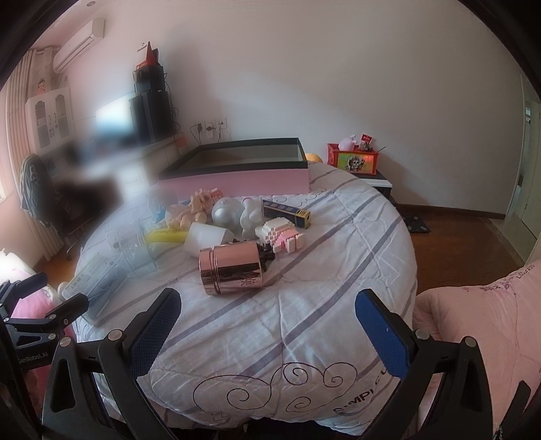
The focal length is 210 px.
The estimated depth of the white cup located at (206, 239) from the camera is 21.8 centimetres.
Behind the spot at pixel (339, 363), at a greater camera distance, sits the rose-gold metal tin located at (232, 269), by 4.5 centimetres.
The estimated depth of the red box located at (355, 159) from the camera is 119.4 centimetres.
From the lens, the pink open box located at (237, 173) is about 33.0 centimetres away.
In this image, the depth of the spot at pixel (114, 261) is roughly 18.7 centimetres.
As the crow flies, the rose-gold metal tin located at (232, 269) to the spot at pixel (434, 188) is 200.8 centimetres.
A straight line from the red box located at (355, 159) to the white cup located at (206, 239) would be 125.5 centimetres long.
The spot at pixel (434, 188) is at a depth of 138.6 centimetres.
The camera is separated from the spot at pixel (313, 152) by 139.4 centimetres.
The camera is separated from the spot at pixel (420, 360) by 4.8 centimetres.
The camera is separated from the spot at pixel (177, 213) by 26.6 centimetres.
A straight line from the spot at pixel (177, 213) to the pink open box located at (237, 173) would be 12.1 centimetres long.
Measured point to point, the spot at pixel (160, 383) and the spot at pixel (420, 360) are 16.2 centimetres apart.
